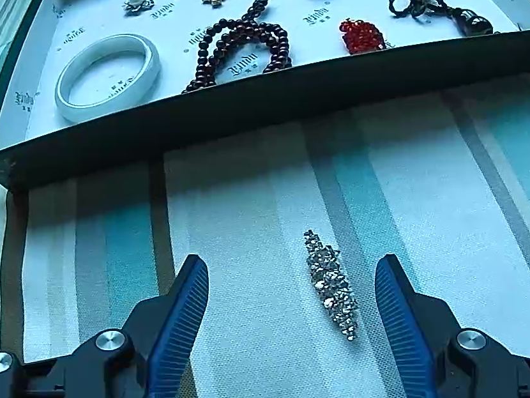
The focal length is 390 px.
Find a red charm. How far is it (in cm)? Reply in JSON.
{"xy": [362, 35], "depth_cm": 20.6}
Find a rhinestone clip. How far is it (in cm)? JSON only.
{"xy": [331, 291], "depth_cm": 14.0}
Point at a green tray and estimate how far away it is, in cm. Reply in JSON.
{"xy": [267, 106], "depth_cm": 17.5}
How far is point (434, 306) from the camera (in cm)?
8.9
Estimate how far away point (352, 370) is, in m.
0.129
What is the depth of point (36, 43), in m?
0.230
